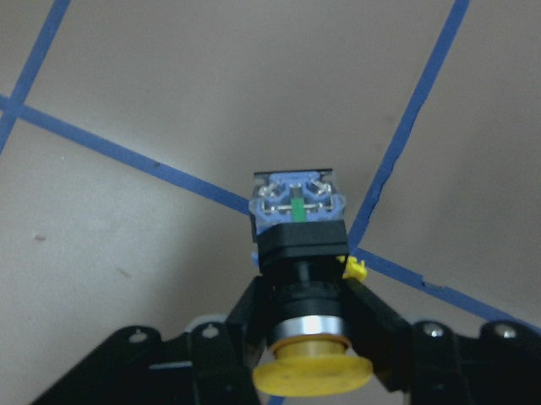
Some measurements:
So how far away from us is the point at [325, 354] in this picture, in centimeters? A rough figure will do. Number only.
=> 12
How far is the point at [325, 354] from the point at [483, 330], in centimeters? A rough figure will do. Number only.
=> 4
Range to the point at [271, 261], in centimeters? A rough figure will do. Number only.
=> 14
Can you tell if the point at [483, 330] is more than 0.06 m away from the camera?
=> yep
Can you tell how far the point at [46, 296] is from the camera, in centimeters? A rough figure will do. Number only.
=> 26
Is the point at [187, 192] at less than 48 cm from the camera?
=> yep
